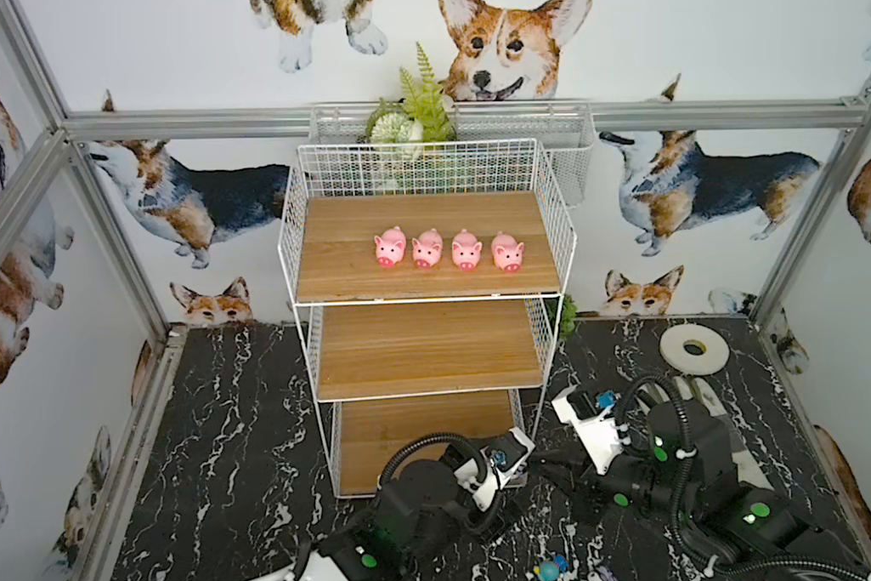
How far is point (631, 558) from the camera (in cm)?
93.3
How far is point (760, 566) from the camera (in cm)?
53.6
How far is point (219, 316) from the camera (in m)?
1.26
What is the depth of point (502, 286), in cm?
70.0
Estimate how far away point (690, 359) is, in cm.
117.8
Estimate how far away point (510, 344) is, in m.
0.86
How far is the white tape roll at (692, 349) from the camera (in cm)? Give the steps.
Real size: about 12.7 cm
Opposite edges: (658, 349), (726, 349)
Size in pixels = 726 - 658 = 68 px
Focal length: about 630 px
Depth = focal length * real size / size in pixels = 630 * 12.7 / 68 = 117.7 cm
